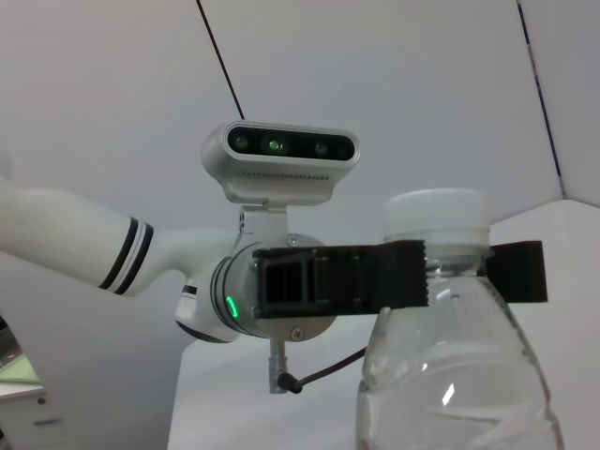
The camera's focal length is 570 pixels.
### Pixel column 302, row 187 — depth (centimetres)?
35.0 centimetres

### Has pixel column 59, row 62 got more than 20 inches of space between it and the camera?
yes

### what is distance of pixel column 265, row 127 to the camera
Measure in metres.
0.323 metres

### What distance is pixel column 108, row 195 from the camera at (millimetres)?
767 millimetres

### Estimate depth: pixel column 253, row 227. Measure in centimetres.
34.8 centimetres

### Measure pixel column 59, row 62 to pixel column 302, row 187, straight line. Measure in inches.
20.0 inches

